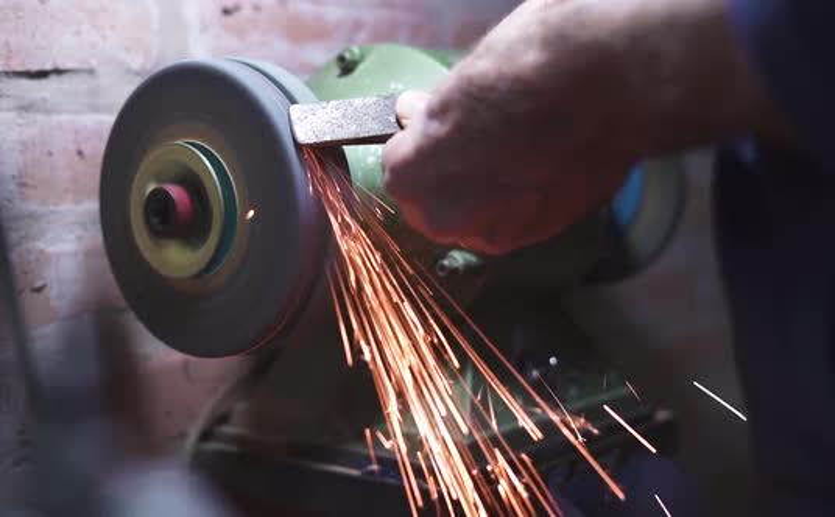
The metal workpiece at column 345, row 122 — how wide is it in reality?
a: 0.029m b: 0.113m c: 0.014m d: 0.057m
a
